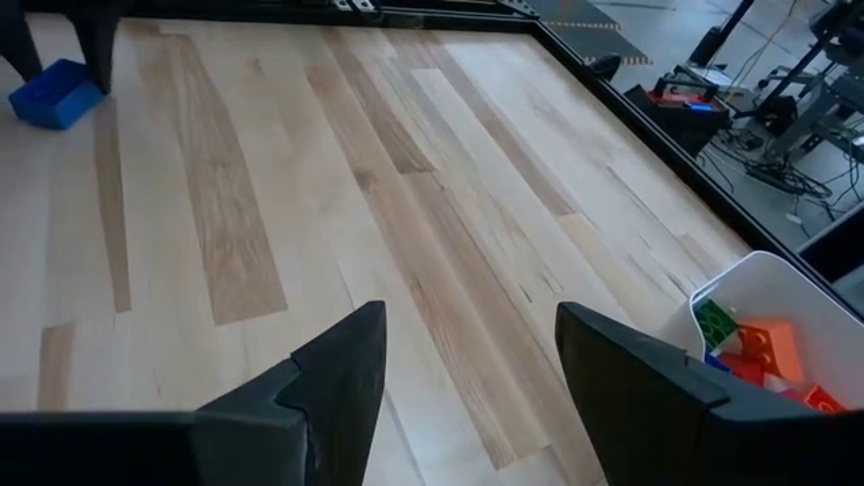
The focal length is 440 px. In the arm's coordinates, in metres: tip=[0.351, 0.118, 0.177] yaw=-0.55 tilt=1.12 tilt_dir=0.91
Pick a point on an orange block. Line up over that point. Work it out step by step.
Orange block: at (766, 336)
Spot straight below the gripper: below the picture
Offset right in the picture ≈ 0.281 m
Offset up in the picture ≈ 0.119 m
Picture right, in the arm's axes = (cos(yaw), sin(yaw)) = (cos(-0.55), sin(-0.55)) = (0.853, -0.523)
Picture up, in the arm's axes = (-sin(yaw), cos(yaw)) = (0.523, 0.853)
Move = offset right × picture right + offset up × picture up = 0.281 × (0.853, -0.523) + 0.119 × (0.523, 0.853) = (0.302, -0.045) m
Goal = tip + move = (0.351, 0.118) + (0.302, -0.045) = (0.653, 0.073) m
Distance to move = √(0.302² + (-0.045)²) = 0.305 m
Lined up before the move (within 0.02 m)? 0.305 ≥ 0.02, so no
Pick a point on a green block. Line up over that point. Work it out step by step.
Green block: at (718, 326)
Spot straight below the gripper: below the picture
Offset right in the picture ≈ 0.261 m
Offset up in the picture ≈ 0.137 m
Picture right, in the arm's axes = (cos(yaw), sin(yaw)) = (cos(-0.55), sin(-0.55)) = (0.853, -0.523)
Picture up, in the arm's axes = (-sin(yaw), cos(yaw)) = (0.523, 0.853)
Move = offset right × picture right + offset up × picture up = 0.261 × (0.853, -0.523) + 0.137 × (0.523, 0.853) = (0.294, -0.020) m
Goal = tip + move = (0.351, 0.118) + (0.294, -0.020) = (0.645, 0.098) m
Distance to move = √(0.294² + (-0.020)²) = 0.295 m
Lined up before the move (within 0.02 m)? 0.295 ≥ 0.02, so no
